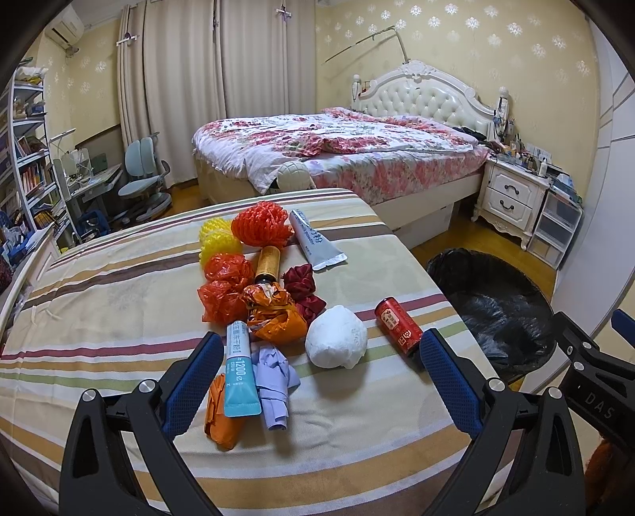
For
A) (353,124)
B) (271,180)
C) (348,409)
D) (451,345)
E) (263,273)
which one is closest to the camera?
(348,409)

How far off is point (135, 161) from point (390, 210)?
237.2 centimetres

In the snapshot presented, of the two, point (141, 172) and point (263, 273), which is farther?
point (141, 172)

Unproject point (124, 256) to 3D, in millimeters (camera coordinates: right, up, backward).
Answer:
(-332, 18, -311)

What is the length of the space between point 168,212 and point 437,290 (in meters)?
2.394

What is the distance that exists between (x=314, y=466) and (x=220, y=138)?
1.561 meters

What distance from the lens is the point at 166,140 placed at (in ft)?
6.622

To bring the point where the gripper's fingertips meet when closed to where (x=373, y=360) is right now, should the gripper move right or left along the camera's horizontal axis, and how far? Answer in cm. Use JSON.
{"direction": "right", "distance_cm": 4.3}

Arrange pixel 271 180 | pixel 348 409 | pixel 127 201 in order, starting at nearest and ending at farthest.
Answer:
pixel 348 409 < pixel 271 180 < pixel 127 201

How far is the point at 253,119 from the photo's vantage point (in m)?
1.848

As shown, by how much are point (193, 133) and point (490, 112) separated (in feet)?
9.821

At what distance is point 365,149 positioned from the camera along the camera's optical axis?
0.826 m

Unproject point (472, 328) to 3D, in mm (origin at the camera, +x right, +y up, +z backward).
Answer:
(300, -120, -402)

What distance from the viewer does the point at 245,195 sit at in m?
1.012

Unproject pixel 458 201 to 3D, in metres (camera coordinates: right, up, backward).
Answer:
(1.084, 0.511, -1.640)

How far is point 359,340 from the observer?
0.167 m

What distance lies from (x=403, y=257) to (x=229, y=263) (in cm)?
20.6

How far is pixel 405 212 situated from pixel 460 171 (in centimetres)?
56.4

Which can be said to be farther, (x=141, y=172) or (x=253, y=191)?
(x=141, y=172)

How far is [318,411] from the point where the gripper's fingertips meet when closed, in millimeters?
71

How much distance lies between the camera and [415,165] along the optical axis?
3.093 feet

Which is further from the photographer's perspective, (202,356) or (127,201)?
(127,201)

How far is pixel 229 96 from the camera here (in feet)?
7.069

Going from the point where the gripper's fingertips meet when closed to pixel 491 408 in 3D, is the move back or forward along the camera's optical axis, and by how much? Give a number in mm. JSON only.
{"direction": "back", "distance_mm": 78}

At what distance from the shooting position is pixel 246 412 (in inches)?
4.92

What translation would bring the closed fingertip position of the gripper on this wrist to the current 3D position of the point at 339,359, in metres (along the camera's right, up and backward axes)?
(0.013, -0.026, -0.022)

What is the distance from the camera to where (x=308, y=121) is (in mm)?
1893
